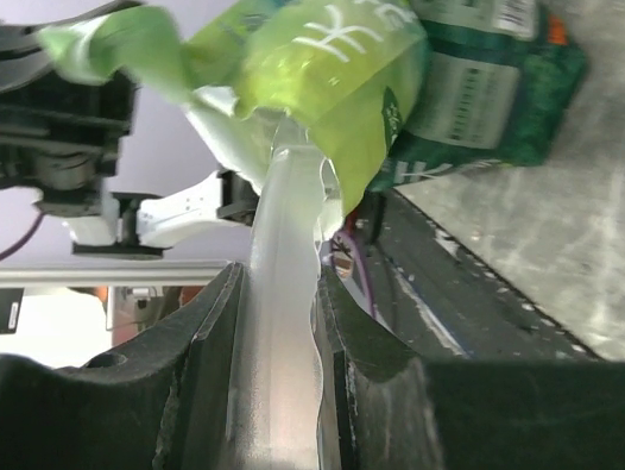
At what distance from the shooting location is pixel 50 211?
420 mm

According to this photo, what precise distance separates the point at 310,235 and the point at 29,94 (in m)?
0.23

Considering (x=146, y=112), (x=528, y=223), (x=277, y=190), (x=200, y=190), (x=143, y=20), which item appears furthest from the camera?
(x=146, y=112)

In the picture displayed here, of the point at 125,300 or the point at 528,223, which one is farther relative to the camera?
the point at 125,300

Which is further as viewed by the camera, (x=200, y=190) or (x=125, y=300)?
(x=125, y=300)

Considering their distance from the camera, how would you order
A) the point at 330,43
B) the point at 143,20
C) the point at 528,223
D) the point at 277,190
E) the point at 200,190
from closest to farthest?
the point at 277,190 → the point at 330,43 → the point at 143,20 → the point at 528,223 → the point at 200,190

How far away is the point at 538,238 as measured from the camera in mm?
264

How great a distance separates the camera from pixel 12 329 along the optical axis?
0.89 m

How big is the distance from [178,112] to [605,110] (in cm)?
65.3

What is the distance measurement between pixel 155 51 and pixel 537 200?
21.7 centimetres

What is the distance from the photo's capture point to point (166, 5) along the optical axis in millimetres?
689

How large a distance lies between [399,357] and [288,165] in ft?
0.33

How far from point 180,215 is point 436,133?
1.326ft

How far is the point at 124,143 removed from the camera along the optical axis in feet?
2.46

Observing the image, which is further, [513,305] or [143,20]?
[513,305]

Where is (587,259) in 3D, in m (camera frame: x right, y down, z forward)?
(0.135, 0.012, 0.233)

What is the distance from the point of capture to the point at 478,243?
12.60 inches

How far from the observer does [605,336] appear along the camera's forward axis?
22.4 centimetres

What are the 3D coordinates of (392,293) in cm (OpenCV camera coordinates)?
(7.4, 5.4, 44.1)

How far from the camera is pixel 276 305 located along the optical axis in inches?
4.98

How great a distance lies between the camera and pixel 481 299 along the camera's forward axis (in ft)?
1.03

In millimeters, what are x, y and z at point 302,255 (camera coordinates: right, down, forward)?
(-3, 6, 138)

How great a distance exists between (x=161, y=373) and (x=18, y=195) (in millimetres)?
804
